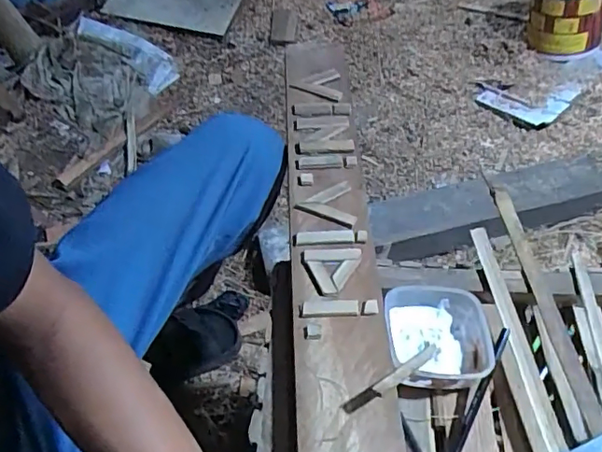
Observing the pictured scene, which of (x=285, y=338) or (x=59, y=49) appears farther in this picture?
(x=59, y=49)

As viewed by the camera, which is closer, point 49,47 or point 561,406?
point 561,406

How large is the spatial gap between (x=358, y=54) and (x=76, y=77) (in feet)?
2.27

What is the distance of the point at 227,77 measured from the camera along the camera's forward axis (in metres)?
1.32

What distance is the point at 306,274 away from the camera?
52.0cm

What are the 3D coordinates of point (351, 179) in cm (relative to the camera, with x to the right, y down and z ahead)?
(5.6, -5.1, 59.6)

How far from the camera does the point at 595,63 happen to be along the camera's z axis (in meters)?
1.33

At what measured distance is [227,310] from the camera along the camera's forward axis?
3.026 ft

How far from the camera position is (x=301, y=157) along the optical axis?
61.3 centimetres

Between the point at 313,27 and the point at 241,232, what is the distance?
0.95 metres

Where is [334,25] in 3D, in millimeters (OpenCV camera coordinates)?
(90, -536, 1435)

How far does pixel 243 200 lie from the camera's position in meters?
0.62

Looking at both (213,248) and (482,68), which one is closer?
(213,248)

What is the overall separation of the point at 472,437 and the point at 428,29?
1.26 metres

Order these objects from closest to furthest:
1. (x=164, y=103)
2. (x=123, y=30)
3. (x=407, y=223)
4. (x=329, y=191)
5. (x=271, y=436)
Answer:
(x=271, y=436) < (x=329, y=191) < (x=407, y=223) < (x=164, y=103) < (x=123, y=30)

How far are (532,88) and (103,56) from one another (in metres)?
1.05

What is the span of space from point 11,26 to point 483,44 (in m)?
1.16

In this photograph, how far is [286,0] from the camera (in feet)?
4.89

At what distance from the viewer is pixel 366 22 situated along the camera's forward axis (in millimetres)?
1499

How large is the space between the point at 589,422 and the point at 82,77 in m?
1.23

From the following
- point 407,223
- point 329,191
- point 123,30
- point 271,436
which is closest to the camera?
point 271,436

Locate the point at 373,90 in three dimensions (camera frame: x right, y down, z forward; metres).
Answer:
(0.182, -0.339, 1.338)

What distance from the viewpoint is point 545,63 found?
134.2 centimetres
